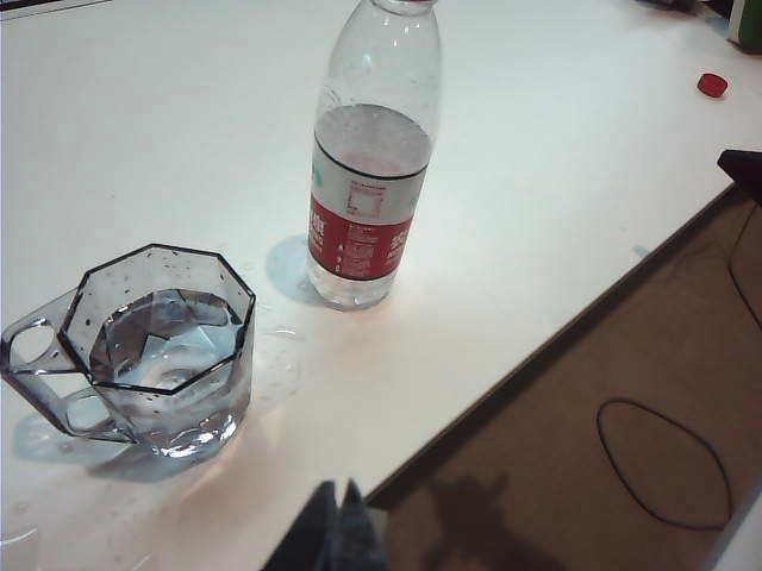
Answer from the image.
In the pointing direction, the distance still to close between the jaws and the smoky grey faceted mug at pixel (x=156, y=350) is 188 mm.
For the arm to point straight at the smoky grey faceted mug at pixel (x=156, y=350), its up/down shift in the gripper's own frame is 103 mm down.
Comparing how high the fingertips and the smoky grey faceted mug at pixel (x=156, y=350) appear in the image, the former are lower.
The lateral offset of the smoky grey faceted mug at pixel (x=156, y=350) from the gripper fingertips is 127 mm to the left.
